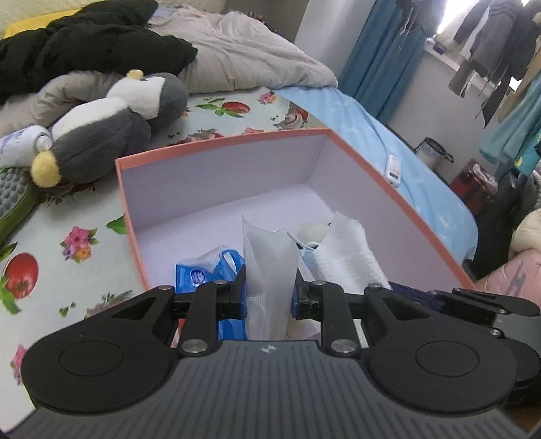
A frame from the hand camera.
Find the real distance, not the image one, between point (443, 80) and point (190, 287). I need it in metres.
2.341 metres

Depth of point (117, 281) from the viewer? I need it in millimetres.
255 millimetres

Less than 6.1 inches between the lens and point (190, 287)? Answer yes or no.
no

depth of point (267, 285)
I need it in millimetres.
120 millimetres

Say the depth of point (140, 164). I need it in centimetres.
23.4 centimetres

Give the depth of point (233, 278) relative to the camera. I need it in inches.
9.3 inches

